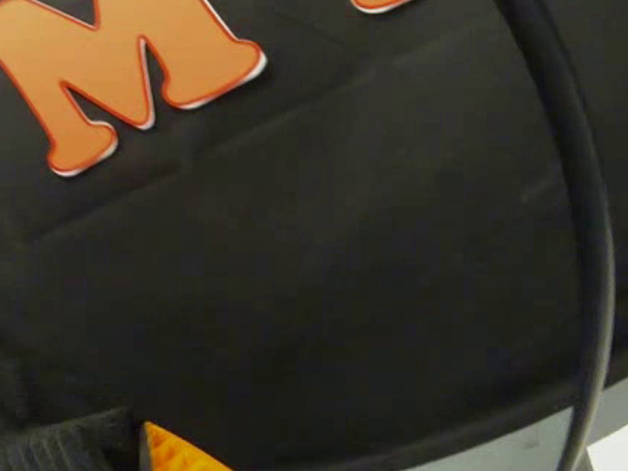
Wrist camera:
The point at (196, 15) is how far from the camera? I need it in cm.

Approximately 62.1 centimetres.

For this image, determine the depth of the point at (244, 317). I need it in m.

Approximately 0.871 metres.

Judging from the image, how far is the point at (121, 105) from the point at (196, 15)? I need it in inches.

Approximately 7.9 inches.

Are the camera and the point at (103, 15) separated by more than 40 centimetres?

Yes.

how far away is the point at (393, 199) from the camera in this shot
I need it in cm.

Approximately 81.7 centimetres.

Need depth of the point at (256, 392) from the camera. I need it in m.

Approximately 0.971 metres.

